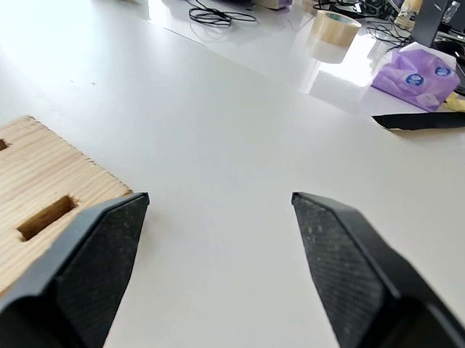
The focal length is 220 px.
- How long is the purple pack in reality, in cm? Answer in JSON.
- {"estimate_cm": 12.5}
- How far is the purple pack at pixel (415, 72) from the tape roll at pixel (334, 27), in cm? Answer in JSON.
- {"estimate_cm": 25.3}
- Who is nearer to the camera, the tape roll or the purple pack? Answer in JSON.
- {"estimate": "purple pack"}
